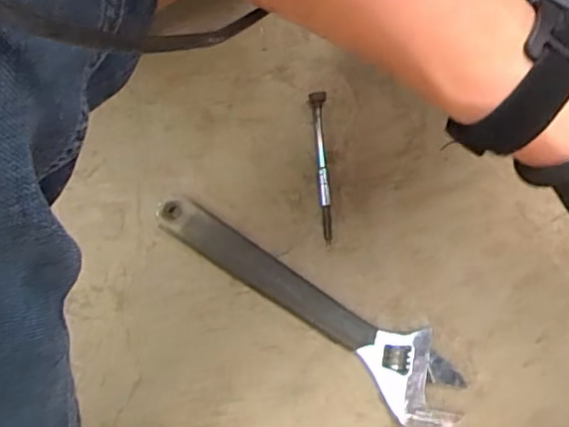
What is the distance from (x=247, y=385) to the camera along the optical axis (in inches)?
19.31

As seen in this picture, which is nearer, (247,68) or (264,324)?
(264,324)

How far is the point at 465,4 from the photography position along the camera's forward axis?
0.769 feet

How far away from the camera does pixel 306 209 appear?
52.7cm

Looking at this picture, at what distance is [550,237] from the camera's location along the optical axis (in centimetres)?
51.8

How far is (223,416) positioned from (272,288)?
11.1cm

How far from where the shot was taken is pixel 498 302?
0.510 meters

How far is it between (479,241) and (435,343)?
0.097m

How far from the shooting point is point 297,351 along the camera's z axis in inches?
19.55

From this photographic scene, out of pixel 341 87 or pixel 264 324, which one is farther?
pixel 341 87

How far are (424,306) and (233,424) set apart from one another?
0.187 meters

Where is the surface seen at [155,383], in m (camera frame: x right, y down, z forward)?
(-0.107, 0.142, 0.492)

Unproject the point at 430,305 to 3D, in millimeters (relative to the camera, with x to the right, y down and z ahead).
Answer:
(124, 78, 509)

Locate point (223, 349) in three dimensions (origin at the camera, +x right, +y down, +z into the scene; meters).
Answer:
(-0.051, 0.114, 0.500)

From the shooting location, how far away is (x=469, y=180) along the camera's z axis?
20.97 inches

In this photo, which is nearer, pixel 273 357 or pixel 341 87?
pixel 273 357

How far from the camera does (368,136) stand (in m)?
0.546

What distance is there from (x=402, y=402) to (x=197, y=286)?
7.62 inches

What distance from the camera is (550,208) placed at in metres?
0.522

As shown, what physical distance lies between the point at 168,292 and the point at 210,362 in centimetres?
6.9

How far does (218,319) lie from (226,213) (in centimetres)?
9.4
